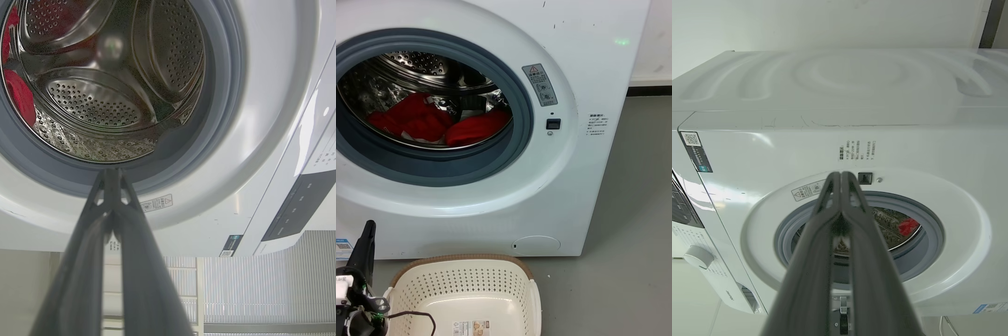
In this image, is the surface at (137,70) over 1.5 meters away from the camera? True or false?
false
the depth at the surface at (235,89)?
The camera is 0.296 meters from the surface at (235,89).
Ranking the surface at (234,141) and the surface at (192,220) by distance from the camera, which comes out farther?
The surface at (192,220) is more distant.
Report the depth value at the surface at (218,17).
Maybe 0.247 meters.
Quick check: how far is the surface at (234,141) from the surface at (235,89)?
approx 0.073 meters
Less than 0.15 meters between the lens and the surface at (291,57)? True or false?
false
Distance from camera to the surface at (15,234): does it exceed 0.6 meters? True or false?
false
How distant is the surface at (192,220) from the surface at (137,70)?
I'd say 0.424 meters.
